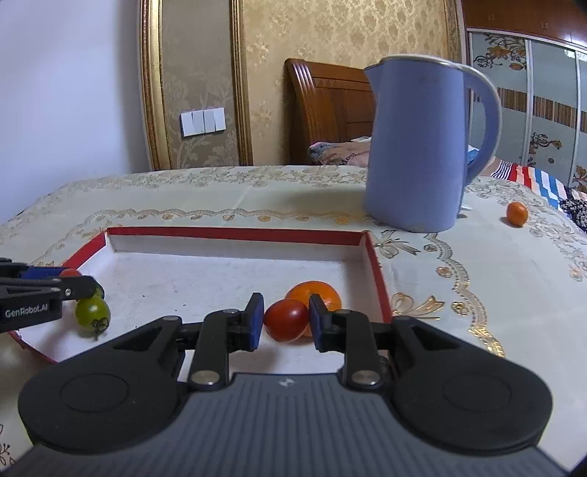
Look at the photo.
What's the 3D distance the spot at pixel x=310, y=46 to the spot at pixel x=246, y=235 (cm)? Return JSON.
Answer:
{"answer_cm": 125}
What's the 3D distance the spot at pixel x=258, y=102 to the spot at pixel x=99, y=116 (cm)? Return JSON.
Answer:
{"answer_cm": 66}
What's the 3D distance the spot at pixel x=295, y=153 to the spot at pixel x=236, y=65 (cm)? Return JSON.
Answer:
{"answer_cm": 49}
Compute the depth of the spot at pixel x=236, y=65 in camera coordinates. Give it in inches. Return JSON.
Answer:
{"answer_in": 36}
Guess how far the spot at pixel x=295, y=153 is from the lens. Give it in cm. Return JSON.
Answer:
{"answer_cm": 124}
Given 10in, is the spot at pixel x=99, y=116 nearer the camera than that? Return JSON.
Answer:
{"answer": false}
